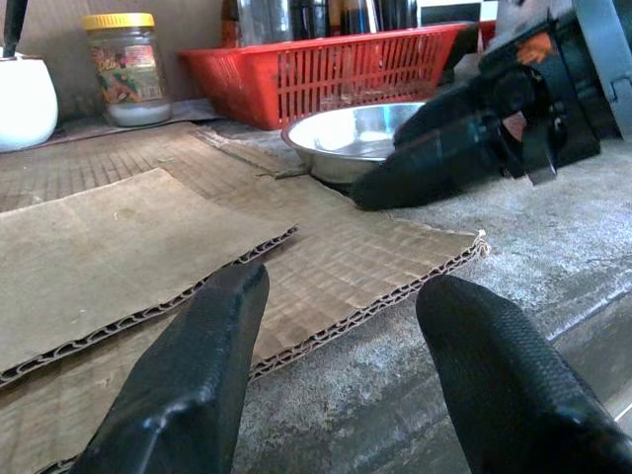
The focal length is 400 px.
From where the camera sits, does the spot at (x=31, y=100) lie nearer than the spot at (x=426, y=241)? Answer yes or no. No
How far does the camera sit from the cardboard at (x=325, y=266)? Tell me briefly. Roughly 6.2 inches.
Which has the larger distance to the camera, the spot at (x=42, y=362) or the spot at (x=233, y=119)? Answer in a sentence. The spot at (x=233, y=119) lies farther out.
